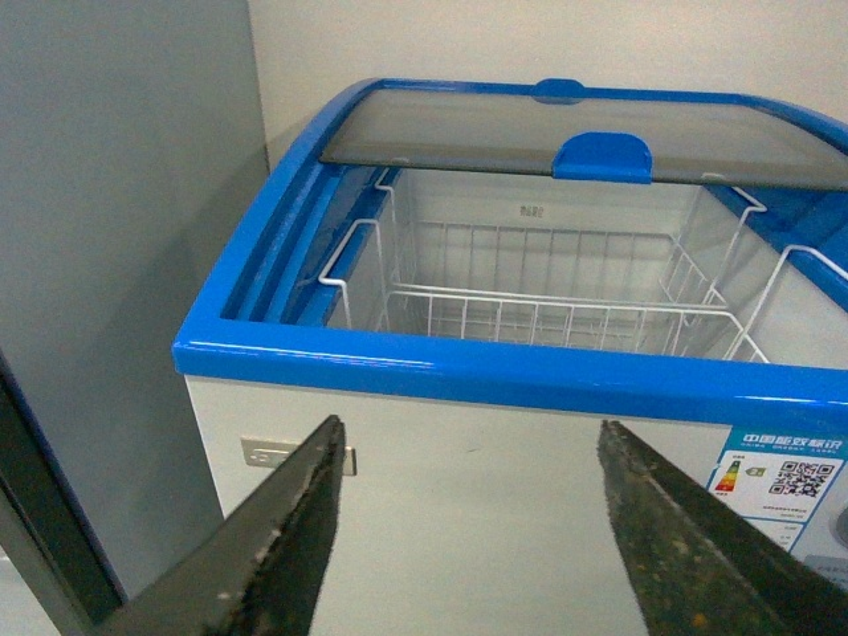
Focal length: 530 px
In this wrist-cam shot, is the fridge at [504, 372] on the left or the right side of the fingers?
I'm going with right.
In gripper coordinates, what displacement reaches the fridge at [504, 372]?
Go 1.3in to the right, 3.6in down and 5.9in forward.
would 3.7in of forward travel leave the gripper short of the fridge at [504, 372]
yes
